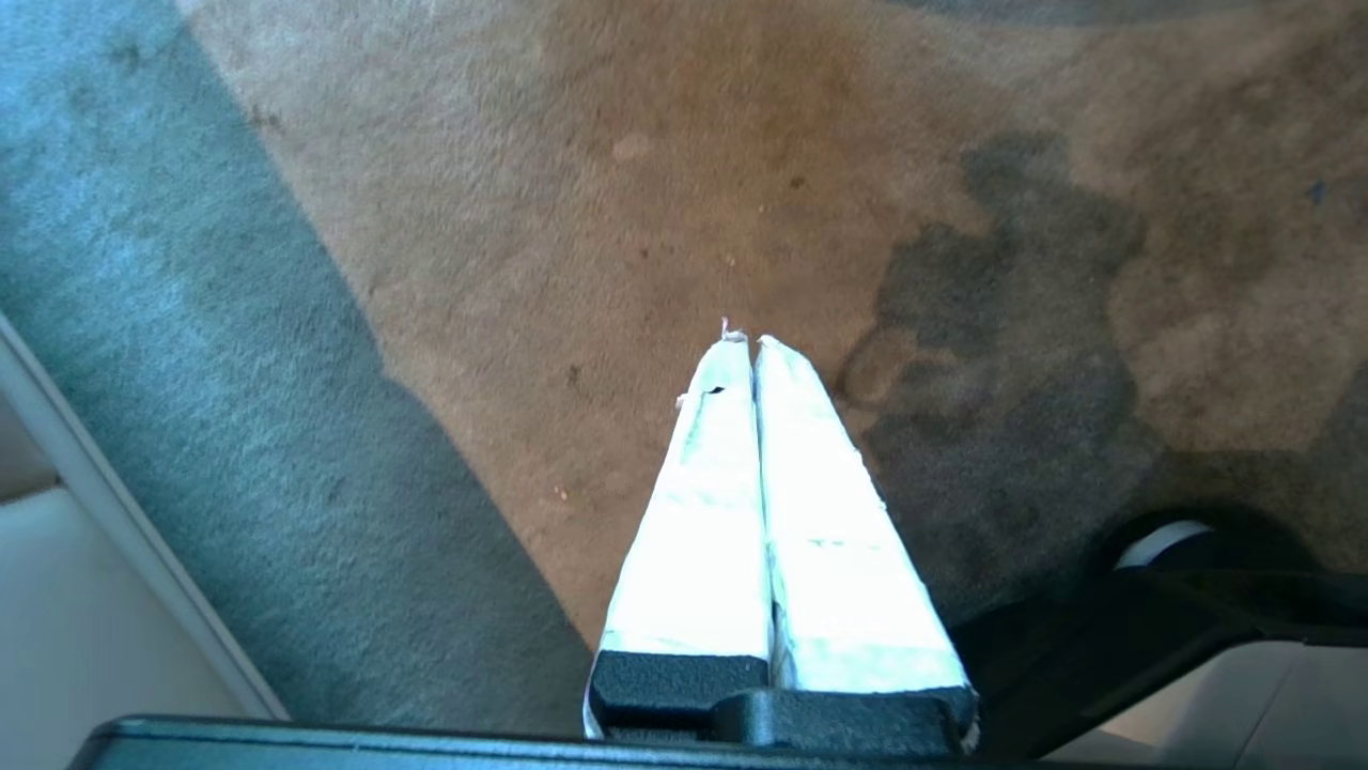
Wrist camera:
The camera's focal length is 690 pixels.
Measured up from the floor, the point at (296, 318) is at 0.0 cm.
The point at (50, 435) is 15.5 cm above the floor.
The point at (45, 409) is 15.0 cm above the floor.
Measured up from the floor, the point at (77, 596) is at 20.3 cm.
